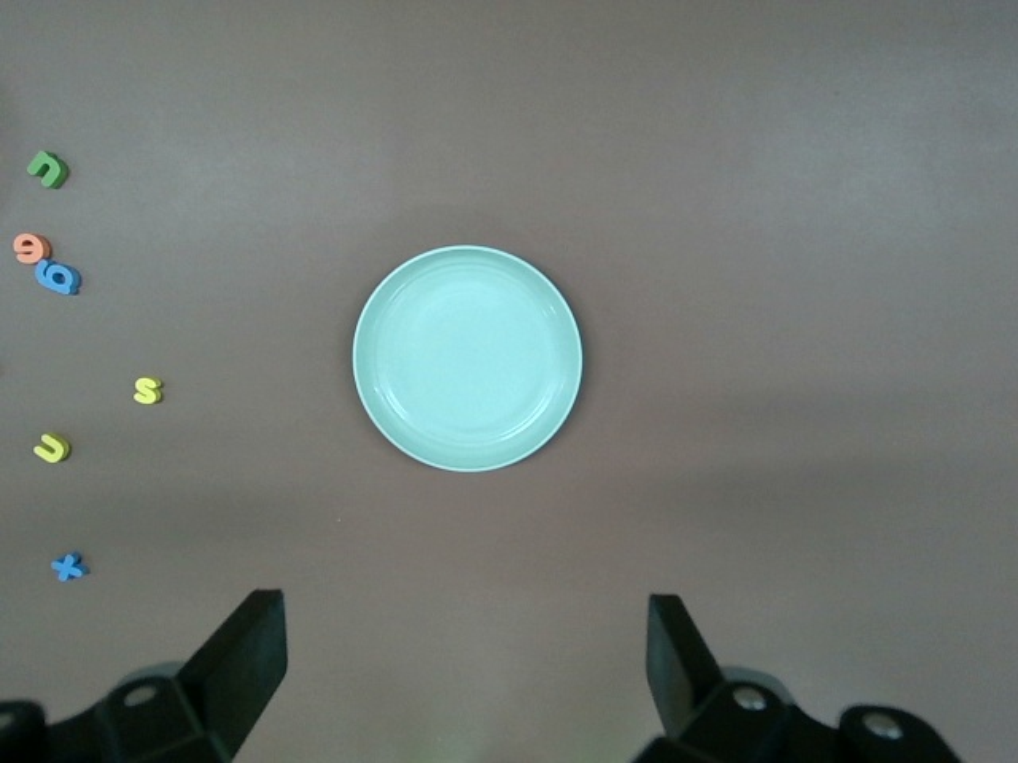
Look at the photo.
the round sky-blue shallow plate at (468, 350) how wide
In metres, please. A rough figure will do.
0.20 metres

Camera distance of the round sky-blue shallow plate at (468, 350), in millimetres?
550 millimetres

